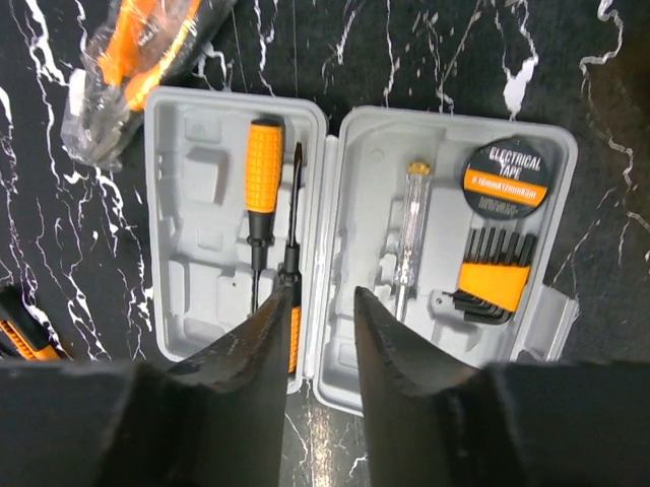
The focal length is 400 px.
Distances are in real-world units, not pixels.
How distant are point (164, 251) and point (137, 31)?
0.471 ft

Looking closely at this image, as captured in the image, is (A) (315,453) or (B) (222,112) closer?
(B) (222,112)

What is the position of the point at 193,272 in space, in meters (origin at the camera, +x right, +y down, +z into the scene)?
(-0.101, 0.018, 0.295)

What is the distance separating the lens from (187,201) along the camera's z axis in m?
0.280

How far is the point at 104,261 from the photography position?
1.083 feet

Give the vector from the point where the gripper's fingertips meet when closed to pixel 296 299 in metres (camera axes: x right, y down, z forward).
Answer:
(-0.020, 0.015, 0.116)

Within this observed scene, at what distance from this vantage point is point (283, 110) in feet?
0.740

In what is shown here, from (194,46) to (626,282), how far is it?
29.0 cm

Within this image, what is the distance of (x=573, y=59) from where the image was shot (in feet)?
0.662

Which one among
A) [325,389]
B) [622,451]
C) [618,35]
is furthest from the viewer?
[325,389]

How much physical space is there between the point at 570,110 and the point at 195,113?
0.223 meters

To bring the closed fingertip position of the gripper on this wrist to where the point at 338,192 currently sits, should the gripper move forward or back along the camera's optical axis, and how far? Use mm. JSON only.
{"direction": "forward", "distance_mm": 85}

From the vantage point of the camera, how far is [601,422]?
31 mm

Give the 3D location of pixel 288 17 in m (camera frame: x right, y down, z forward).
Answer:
(-0.024, -0.136, 0.233)

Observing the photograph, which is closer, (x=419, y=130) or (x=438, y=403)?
(x=438, y=403)

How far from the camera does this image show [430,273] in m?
0.237

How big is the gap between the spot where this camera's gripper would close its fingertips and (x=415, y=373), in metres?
0.080

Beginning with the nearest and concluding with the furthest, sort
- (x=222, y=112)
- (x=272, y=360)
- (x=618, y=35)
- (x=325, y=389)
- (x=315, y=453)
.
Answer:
(x=272, y=360) → (x=618, y=35) → (x=222, y=112) → (x=325, y=389) → (x=315, y=453)

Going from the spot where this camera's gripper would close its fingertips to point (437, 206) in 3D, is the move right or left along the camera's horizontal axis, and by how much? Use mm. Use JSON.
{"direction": "right", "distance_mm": 63}

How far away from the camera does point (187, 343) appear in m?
0.315

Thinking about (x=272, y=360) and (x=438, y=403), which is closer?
(x=438, y=403)

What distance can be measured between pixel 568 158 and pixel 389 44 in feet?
0.373

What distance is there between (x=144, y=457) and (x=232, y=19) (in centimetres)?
26.5

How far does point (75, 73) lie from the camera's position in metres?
0.264

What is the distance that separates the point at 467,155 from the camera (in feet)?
0.726

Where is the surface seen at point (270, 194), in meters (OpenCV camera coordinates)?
(-0.036, -0.033, 0.247)

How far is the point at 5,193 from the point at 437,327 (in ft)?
1.213
